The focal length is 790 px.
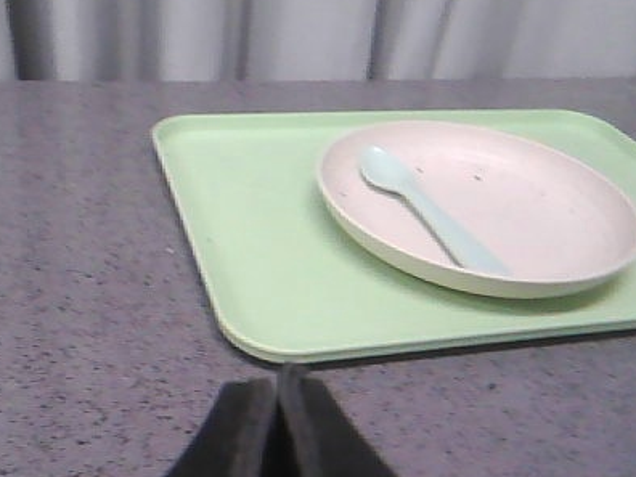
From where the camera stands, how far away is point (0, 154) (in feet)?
1.695

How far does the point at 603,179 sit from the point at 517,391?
0.662 ft

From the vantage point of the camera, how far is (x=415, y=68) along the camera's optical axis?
2.450 feet

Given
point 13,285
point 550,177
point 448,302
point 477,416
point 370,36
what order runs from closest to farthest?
1. point 477,416
2. point 13,285
3. point 448,302
4. point 550,177
5. point 370,36

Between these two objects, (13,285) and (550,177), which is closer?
(13,285)

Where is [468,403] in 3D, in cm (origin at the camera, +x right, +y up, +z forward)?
(7.0, -7.8, 37.4)

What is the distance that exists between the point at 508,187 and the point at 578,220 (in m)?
0.056

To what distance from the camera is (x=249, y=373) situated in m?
0.372

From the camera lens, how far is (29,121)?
22.16 inches

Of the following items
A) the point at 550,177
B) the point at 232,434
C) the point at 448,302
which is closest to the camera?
the point at 232,434

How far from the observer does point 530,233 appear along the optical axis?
50.7 cm

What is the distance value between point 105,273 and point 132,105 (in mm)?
228

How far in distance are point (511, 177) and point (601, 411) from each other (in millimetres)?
221

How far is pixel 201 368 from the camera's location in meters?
0.369

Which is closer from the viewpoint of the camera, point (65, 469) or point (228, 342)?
point (65, 469)

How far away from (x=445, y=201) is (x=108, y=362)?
26.0cm

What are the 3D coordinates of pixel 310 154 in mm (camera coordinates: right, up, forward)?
(-5, 61, 572)

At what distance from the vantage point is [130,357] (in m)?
0.368

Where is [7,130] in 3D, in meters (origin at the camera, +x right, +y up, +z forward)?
(-0.219, 0.076, 0.546)

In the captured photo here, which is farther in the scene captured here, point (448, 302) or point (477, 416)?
point (448, 302)

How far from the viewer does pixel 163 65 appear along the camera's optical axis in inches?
26.75

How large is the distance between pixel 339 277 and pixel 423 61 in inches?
14.43

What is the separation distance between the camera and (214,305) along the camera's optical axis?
39.1cm
